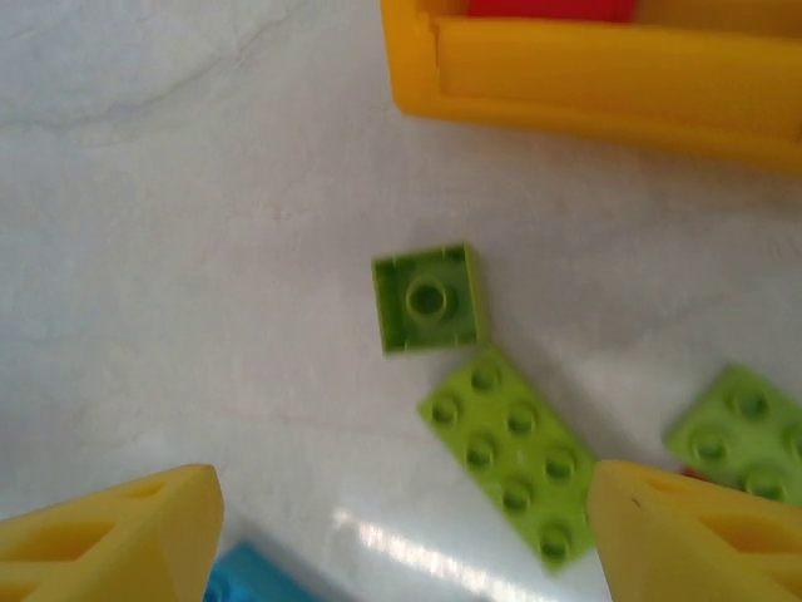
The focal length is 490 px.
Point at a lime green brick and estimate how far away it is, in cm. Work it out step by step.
Pixel: (499, 427)
Edge pixels: (485, 491), (564, 425)
Span in the image = √((564 − 485)² + (491 − 425)²) = 103 px
Physical span ≈ 3.1 cm
Distance from the camera = focal length × physical span ÷ span in the image = 490 × 3.1 ÷ 103 = 14.7 cm
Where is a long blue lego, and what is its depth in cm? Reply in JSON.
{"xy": [243, 576], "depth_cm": 18.1}
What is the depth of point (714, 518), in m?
0.069
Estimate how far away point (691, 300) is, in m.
0.148
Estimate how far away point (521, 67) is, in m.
0.127
